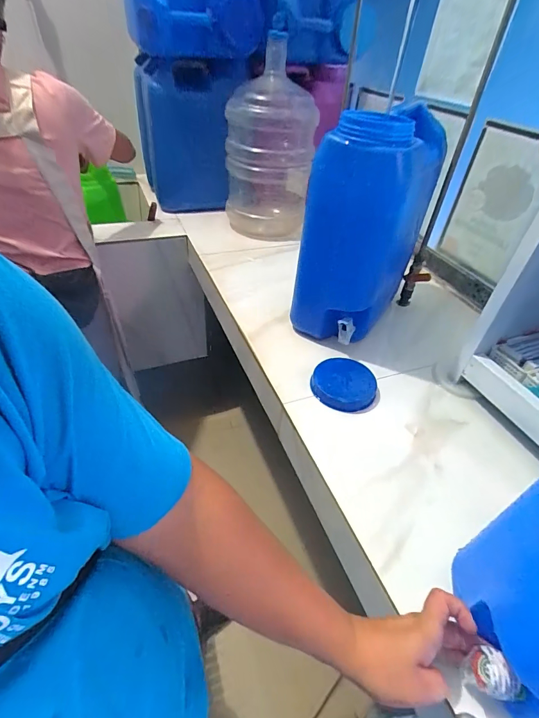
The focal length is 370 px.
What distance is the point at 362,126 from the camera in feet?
1.797

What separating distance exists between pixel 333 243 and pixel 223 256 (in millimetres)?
460

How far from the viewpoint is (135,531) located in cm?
29.6

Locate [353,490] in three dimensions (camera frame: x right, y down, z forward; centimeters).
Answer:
(12.6, 19.7, 55.5)

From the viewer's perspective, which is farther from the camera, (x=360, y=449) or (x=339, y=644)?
(x=360, y=449)

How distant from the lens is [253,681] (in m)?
1.316

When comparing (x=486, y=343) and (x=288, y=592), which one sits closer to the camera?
(x=288, y=592)

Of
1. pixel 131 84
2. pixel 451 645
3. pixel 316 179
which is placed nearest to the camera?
pixel 451 645

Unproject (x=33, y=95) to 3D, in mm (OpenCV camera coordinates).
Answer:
(-475, -531, 749)

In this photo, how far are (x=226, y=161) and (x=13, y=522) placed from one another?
1.127m

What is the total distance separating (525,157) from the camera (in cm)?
81.1

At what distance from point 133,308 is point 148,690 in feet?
3.606

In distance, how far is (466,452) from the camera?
0.617 meters

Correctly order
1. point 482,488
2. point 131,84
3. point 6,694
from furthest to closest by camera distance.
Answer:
1. point 131,84
2. point 482,488
3. point 6,694

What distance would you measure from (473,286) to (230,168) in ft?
2.462

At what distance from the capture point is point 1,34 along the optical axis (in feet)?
2.357

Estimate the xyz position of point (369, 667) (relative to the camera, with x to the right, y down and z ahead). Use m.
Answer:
(0.092, 0.286, 0.345)

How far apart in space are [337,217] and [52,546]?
0.621 metres

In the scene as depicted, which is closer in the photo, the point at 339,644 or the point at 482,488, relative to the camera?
the point at 339,644

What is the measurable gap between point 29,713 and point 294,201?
1206 mm

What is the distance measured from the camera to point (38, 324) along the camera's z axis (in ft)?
0.678

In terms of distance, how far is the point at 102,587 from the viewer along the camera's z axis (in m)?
0.294

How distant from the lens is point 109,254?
111.2 cm
